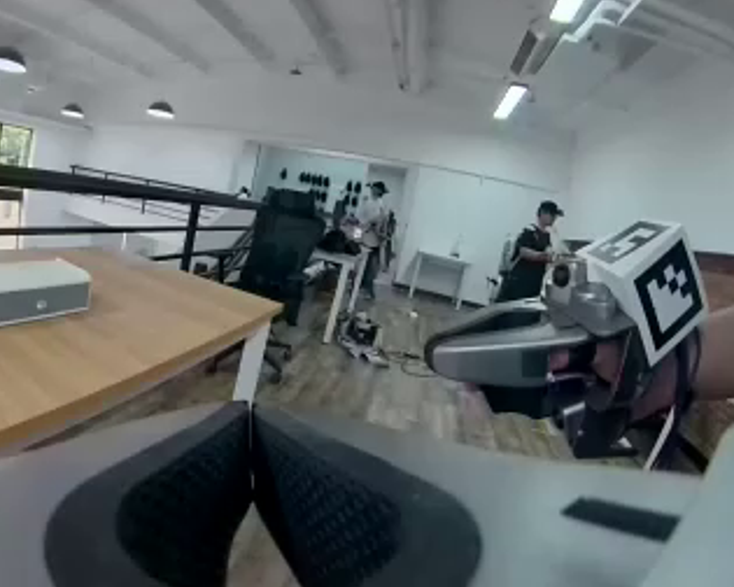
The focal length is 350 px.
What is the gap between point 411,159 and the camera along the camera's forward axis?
5.607 m

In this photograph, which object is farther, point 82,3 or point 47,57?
point 47,57

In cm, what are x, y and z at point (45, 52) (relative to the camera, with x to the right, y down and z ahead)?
(-515.0, -404.9, 336.8)

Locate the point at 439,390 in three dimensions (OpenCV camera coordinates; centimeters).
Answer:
(55.0, 72.1, 275.1)

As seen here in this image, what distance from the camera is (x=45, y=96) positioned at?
384.5cm

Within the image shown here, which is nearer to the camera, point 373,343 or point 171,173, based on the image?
point 373,343

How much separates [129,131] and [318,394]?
5.797 m

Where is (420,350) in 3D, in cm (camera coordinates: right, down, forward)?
(50.5, 53.3, 345.1)

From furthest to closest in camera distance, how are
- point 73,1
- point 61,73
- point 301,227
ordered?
point 61,73
point 73,1
point 301,227

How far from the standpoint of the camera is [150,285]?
887 mm

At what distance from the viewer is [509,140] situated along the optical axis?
5572 millimetres

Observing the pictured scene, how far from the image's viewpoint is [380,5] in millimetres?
3393

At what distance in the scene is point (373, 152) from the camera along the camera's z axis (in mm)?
5569

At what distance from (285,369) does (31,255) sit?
179.5cm

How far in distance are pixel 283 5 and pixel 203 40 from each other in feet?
5.737

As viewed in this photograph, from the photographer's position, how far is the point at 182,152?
5.142 m

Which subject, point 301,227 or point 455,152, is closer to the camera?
point 301,227

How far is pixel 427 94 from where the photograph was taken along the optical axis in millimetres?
5469

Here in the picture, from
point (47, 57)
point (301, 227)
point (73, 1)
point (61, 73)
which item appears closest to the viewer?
point (301, 227)

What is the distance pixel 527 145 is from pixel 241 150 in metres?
4.762

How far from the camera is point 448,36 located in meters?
3.806

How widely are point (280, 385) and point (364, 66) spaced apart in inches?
203.86

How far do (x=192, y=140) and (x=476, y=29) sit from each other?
4.672 meters
